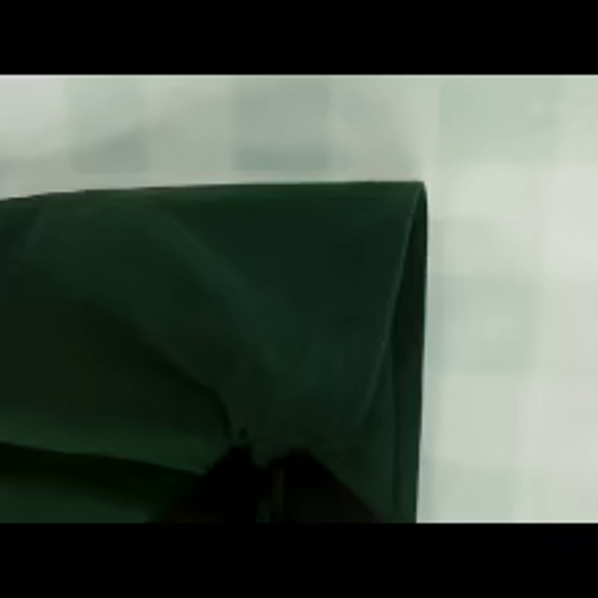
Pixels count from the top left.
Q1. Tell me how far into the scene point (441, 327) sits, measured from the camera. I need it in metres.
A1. 0.243 metres

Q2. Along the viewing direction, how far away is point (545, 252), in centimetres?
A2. 22.2 centimetres

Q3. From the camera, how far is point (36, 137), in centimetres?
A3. 28.1 centimetres

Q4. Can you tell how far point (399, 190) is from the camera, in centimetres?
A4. 23.3 centimetres

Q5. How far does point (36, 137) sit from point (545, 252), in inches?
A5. 8.8 inches

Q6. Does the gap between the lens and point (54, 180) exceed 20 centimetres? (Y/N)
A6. Y

